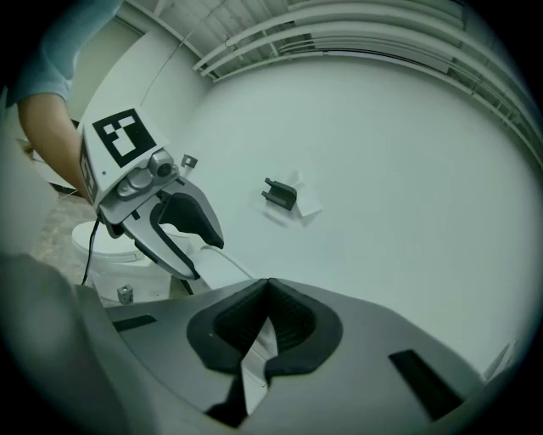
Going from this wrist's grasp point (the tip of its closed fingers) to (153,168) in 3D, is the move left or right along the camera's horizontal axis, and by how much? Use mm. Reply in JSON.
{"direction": "left", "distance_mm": 119}

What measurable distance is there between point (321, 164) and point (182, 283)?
139.7 centimetres

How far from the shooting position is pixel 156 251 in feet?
0.325

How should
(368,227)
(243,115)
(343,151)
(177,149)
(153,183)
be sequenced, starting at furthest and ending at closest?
(177,149) > (243,115) > (343,151) > (368,227) > (153,183)

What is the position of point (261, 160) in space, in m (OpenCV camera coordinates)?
(-0.052, -0.359, 0.797)

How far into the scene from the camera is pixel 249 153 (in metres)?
0.860

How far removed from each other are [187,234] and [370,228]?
971 millimetres

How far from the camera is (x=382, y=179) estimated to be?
478 millimetres

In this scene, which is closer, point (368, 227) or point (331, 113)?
point (368, 227)

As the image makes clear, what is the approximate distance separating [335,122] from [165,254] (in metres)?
0.920

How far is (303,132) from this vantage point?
2.289 ft

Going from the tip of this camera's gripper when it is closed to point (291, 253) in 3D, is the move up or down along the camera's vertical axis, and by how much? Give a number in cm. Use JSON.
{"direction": "down", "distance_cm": 13.5}

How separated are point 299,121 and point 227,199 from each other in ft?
2.336

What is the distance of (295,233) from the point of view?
2.052 feet

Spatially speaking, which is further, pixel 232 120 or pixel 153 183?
pixel 232 120

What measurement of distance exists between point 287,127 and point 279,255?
0.805 meters

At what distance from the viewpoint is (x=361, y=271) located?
0.464 m

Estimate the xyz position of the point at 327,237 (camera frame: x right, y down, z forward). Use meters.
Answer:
(0.262, 0.100, 0.556)

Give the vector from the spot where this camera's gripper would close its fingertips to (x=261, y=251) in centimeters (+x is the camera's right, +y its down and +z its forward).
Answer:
(-3.7, 14.6, 58.2)

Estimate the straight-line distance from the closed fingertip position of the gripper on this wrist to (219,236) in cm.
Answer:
9.1

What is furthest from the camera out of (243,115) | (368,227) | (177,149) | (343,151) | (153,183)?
(177,149)

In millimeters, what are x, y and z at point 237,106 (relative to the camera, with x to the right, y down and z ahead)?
(-338, -1127, 1080)

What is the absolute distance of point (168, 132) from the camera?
1480 millimetres

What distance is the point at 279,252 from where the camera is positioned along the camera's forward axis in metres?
0.643

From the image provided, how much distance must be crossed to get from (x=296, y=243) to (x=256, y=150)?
0.661 m

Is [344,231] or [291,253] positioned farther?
[291,253]

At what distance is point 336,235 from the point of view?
0.539 m
